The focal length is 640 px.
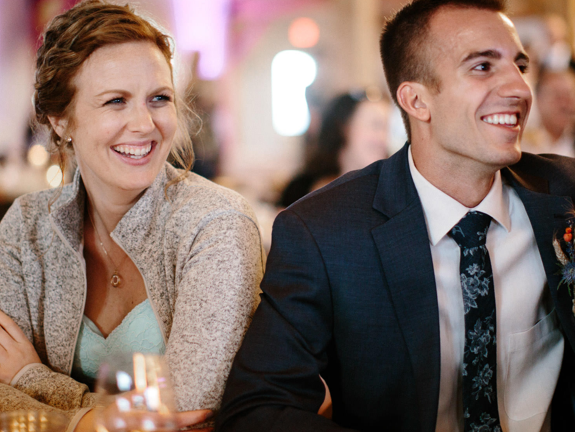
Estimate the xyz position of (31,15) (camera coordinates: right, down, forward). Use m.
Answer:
(-3.24, -2.54, 8.18)

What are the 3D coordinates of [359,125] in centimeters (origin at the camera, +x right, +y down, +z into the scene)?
(38, -48, 336)

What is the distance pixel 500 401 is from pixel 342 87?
3.63 metres

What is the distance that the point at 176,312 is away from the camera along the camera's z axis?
133 cm

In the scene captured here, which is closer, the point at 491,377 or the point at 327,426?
the point at 327,426

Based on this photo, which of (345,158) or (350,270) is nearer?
(350,270)

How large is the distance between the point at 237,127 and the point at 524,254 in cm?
999

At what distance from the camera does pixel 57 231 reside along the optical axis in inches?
61.2

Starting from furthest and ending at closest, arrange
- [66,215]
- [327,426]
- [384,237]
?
[66,215], [384,237], [327,426]

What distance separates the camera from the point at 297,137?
35.1 feet

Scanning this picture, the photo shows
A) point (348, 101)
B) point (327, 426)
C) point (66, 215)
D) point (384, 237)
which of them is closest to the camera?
point (327, 426)

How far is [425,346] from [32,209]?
1032 mm

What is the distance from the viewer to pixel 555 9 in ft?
24.7

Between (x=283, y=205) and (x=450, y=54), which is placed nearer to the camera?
(x=450, y=54)

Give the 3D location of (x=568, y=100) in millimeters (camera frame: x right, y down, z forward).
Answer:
(1554, -638, 3453)

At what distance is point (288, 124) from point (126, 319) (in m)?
9.74

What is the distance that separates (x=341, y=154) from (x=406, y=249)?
86.8 inches

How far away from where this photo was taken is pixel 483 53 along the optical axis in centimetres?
140

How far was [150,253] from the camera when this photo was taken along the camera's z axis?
1.48m

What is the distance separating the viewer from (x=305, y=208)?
1326 mm

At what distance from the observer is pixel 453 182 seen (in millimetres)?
1465

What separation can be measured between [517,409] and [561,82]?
2560 millimetres

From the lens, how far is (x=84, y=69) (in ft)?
4.74
